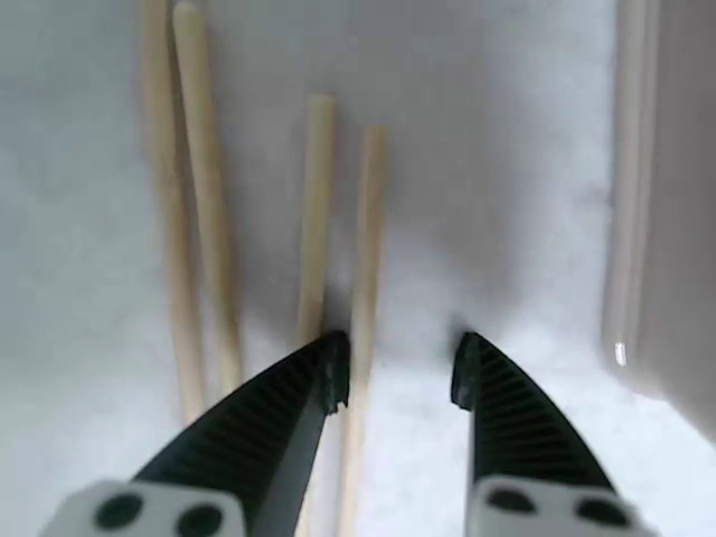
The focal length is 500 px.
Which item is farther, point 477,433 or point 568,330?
point 568,330

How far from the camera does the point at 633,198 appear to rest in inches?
5.02

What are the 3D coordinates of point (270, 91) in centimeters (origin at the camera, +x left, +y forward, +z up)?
(2.3, 11.8, 4.2)

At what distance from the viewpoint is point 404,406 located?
14.7cm

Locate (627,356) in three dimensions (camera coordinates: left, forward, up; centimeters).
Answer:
(-7.3, 14.2, -2.5)

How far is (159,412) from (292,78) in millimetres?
100

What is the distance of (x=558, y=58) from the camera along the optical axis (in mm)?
116

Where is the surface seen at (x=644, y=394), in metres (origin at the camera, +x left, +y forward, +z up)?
(-0.080, 0.147, -0.036)

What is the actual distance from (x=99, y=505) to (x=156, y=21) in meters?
0.097

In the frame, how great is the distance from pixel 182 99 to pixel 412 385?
96 millimetres

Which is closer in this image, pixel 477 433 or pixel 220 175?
pixel 477 433

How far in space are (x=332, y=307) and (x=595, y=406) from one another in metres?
0.082

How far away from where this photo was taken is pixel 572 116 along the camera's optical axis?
0.121 metres

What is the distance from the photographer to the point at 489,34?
0.113 m

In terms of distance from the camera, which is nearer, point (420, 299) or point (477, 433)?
point (477, 433)

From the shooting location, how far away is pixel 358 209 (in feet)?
0.420

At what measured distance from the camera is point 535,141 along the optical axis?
0.123 metres

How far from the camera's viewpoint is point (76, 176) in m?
0.122

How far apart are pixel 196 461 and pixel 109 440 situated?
0.076m

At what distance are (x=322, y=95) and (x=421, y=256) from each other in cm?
4.7

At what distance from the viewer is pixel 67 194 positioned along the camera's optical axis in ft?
0.405
